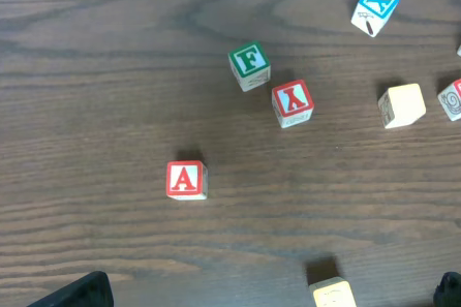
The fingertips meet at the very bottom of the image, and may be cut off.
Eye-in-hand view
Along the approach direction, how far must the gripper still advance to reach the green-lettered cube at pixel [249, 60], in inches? Measured along the approach axis, the fingertips are short of the green-lettered cube at pixel [249, 60] by 10.0 in.
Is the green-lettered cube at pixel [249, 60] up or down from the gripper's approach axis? For pointing at the green-lettered cube at pixel [249, 60], the required vertical shift in the gripper's own frame is up.
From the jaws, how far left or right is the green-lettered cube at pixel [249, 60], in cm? Seen from the wrist camera, the green-lettered cube at pixel [249, 60] is offset from the fingertips by 2.0 cm to the left.
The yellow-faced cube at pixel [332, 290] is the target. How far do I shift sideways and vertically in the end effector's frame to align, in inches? The sideways and vertical offset from the gripper's axis to the yellow-faced cube at pixel [332, 290] is 2.0 in to the right and 5.3 in down.
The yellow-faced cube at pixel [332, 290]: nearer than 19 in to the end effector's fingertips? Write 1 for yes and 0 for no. 1
